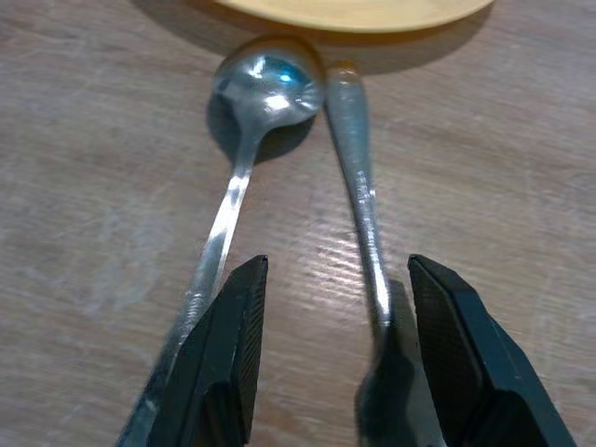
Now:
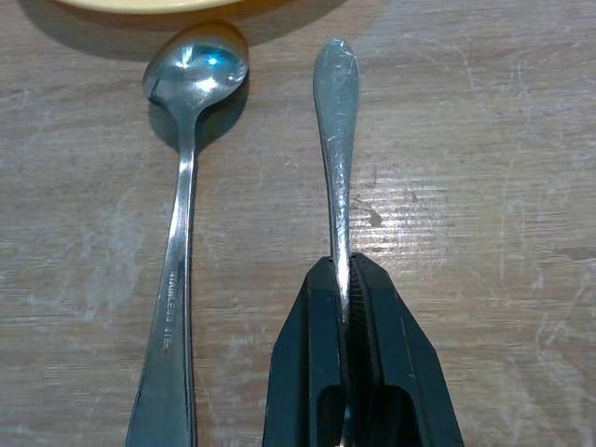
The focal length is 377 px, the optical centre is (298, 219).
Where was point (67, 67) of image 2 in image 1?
[133, 30]
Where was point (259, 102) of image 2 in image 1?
[323, 136]
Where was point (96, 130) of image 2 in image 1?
[147, 108]
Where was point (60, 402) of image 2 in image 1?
[32, 399]
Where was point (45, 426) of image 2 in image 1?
[7, 424]
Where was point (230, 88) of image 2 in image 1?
[303, 115]
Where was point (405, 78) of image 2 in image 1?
[468, 160]
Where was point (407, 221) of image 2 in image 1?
hidden
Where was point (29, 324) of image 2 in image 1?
[19, 299]
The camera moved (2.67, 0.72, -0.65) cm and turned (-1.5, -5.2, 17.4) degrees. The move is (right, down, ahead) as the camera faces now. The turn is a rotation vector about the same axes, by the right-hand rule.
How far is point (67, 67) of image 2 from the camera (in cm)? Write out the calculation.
Match in image 1: (133, 30)
Lens distortion: small
With the camera's turn undone = (133, 30) rotated by (1.5, 5.2, -17.4) degrees = (122, 77)
Shift in x = 122 - 67 = 55 px
Pixels from centre = 122 - 298 = -176 px
Depth = (focal length · move right - pixels from centre · move ahead) / shift = (377 · 2.67 - (-176) · (-0.65)) / 55 = (1006.59 - 114.4) / 55 = 892.19 / 55 = 16.2 cm
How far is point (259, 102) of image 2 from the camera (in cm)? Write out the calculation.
Match in image 1: (323, 136)
Lens distortion: small
With the camera's turn undone = (323, 136) rotated by (1.5, 5.2, -17.4) degrees = (329, 116)
Shift in x = 329 - 259 = 70 px
Pixels from centre = 329 - 298 = 31 px
Depth = (focal length · move right - pixels from centre · move ahead) / shift = (377 · 2.67 - 31 · (-0.65)) / 70 = (1006.59 - (-20.15)) / 70 = 1026.74 / 70 = 14.7 cm
